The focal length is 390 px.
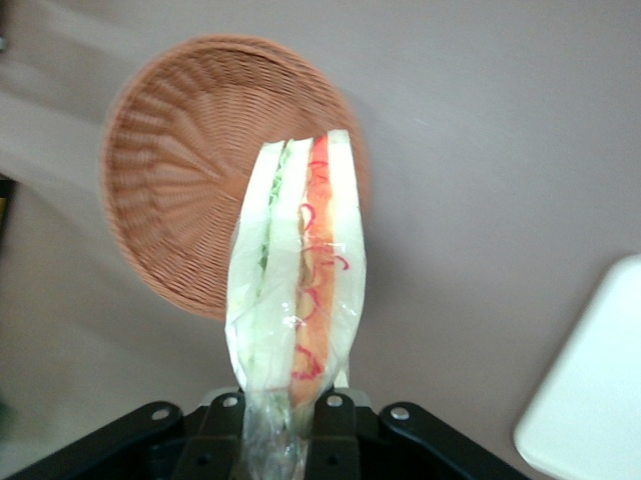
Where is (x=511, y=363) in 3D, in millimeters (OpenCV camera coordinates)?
(214, 135, 440)

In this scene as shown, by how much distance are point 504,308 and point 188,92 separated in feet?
1.389

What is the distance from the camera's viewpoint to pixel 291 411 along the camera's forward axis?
0.375 feet

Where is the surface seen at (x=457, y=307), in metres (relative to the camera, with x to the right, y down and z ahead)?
(0.152, 0.071, 0.440)

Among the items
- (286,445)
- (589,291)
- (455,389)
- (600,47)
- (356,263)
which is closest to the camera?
(286,445)

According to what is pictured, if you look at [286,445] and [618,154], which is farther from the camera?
[618,154]

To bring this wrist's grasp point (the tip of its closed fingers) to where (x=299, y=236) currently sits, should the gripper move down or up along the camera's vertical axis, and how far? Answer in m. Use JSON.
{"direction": "up", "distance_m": 0.056}

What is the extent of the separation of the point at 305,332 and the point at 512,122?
372 millimetres

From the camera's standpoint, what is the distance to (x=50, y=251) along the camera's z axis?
51.6 cm

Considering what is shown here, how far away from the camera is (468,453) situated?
0.301 ft

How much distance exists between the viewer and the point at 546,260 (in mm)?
415

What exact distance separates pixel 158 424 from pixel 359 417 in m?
0.056

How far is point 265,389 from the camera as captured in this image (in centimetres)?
11.9

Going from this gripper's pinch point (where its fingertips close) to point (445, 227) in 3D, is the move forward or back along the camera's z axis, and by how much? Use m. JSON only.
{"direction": "forward", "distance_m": 0.263}

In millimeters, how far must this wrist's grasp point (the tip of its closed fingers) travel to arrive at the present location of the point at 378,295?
299

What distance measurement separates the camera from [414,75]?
1.331ft

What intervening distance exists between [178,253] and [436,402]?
1.167 ft

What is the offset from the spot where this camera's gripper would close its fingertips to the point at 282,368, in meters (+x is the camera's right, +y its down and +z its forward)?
(0.000, -0.014, -0.044)

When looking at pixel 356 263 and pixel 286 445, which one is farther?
pixel 356 263

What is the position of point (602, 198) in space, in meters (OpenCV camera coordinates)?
(0.287, -0.048, 0.396)

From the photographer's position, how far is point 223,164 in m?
0.442

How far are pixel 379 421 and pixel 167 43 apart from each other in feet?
1.563

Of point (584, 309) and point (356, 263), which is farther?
point (584, 309)

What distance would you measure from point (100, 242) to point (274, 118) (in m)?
0.283

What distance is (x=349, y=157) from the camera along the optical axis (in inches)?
6.71

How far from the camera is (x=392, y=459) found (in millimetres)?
105

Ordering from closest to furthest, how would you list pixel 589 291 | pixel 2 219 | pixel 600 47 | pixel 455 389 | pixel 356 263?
1. pixel 356 263
2. pixel 600 47
3. pixel 589 291
4. pixel 455 389
5. pixel 2 219
